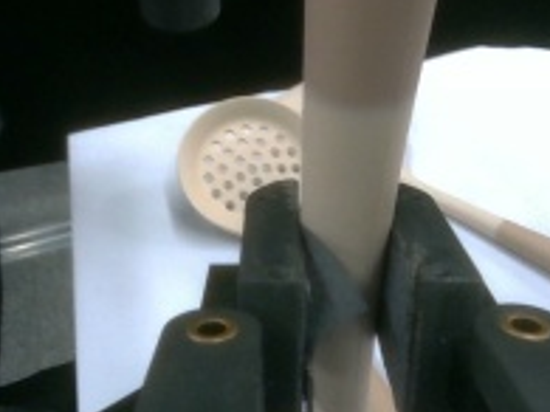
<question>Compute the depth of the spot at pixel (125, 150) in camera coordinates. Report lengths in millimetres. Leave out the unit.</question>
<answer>489</answer>
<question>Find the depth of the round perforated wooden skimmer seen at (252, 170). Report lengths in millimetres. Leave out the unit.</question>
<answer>420</answer>
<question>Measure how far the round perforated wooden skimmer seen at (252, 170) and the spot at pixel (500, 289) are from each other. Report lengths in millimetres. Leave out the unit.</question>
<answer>176</answer>
